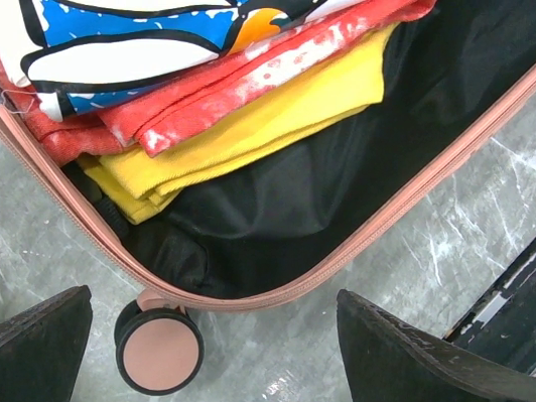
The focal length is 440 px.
To get the wheel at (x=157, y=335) more centred, should the arm rotate the camera a bit right? no
Suppose the picture is rotated 270 degrees counterclockwise. Is the red cloth at (x=172, y=113) then in the top or bottom half? top
Would the red cloth at (x=172, y=113) be on the right or left hand side of a person looking over the camera's shoulder? left
If every pixel's x were replaced by width minus x, which side would the wheel land on, right or left? right
